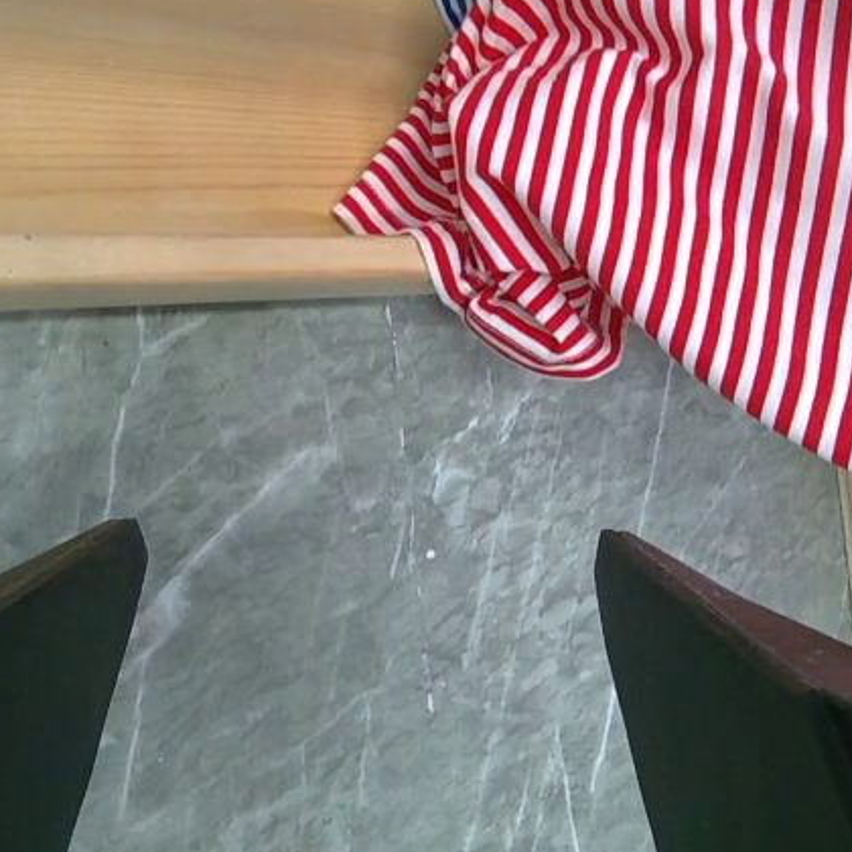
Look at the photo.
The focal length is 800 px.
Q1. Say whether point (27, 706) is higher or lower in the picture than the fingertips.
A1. Lower

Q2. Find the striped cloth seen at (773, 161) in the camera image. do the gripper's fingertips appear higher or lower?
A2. Lower

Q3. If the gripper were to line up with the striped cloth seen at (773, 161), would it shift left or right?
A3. Right

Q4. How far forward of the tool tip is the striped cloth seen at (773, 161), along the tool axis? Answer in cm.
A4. 12.9 cm

